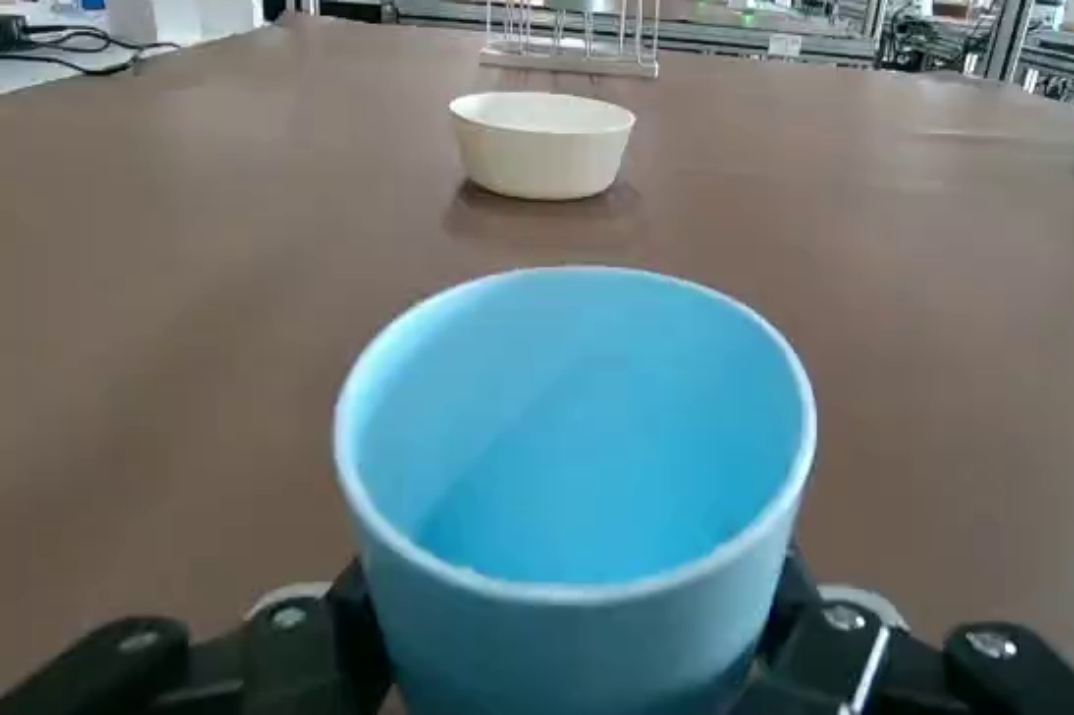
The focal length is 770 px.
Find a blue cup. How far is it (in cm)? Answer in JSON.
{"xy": [578, 446], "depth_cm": 15.1}
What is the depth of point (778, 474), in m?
0.117
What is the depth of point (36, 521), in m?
0.193
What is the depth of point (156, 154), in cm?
49.4
